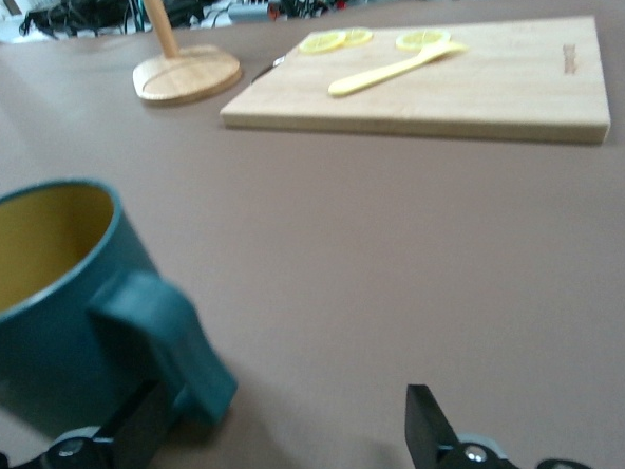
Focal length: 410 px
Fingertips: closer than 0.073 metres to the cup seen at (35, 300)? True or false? False.
